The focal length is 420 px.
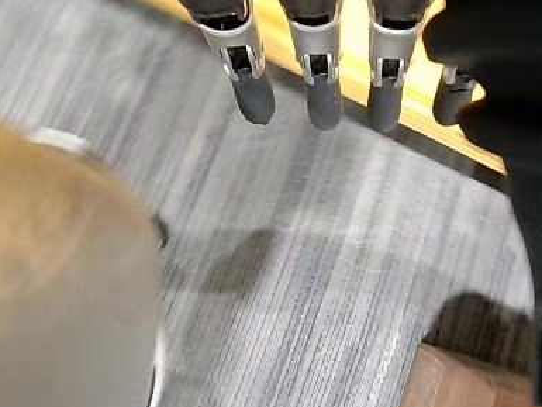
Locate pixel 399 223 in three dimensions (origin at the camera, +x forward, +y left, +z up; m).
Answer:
(0.577, -0.180, -0.027)

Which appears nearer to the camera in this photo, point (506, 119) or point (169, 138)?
point (506, 119)

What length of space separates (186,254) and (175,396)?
168 millimetres

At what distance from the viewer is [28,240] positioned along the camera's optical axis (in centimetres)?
17.2

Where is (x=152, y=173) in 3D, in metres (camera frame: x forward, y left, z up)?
(0.544, 0.136, 0.036)

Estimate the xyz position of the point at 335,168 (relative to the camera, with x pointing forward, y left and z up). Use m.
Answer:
(0.572, -0.090, 0.049)

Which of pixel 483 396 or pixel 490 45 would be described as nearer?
pixel 490 45

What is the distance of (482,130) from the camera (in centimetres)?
6.1

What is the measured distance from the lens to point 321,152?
571mm

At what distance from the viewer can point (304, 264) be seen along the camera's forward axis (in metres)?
0.563

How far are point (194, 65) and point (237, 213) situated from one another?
7.55 inches

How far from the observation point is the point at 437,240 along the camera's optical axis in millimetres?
581

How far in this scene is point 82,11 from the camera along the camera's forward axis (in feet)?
1.793

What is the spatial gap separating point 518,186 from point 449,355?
1.896 feet

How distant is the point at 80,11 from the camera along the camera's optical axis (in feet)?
1.792

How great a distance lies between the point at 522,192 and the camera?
5.7 cm

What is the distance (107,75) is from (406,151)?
15.34 inches

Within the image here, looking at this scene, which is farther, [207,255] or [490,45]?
[207,255]

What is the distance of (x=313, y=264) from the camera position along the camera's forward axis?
22.20 inches

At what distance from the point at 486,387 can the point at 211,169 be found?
16.64 inches

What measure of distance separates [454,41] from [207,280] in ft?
1.687
